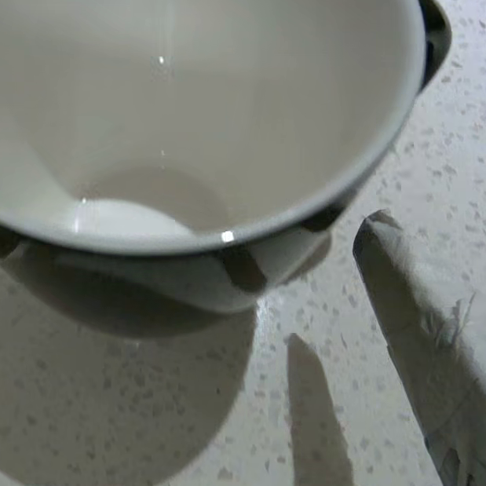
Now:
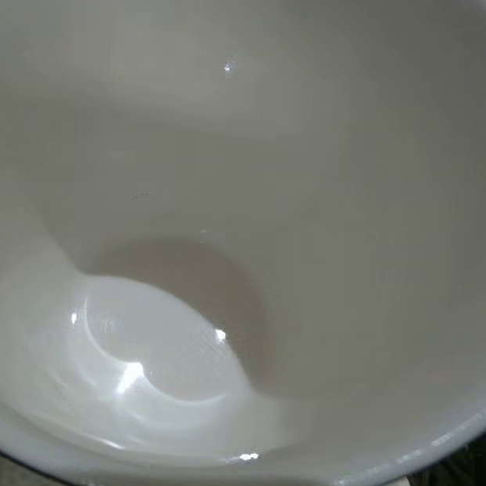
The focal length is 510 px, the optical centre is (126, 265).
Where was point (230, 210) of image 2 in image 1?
[15, 91]
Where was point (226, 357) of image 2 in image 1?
hidden
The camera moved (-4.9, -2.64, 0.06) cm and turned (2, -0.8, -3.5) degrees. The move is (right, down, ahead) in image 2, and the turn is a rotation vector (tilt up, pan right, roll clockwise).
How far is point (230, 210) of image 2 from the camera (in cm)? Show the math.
Same point in image 1: (15, 91)
Lens distortion: small
With the camera's turn undone = (15, 91) rotated by (-2, 0.8, 3.5) degrees = (34, 105)
Shift in x = 34 - 230 = -196 px
Pixels from centre = 34 - 126 = -92 px
Depth = (focal length × move right - pixels from centre × move ahead) / shift = (510 × (-4.9) - (-92) × 0.06) / (-196) = (-2499 - (-5.52)) / (-196) = -2493.48 / (-196) = 12.7 cm
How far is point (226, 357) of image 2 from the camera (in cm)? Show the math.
Same point in image 1: hidden, so can't triangulate
Depth by eye ≈ 12.8 cm
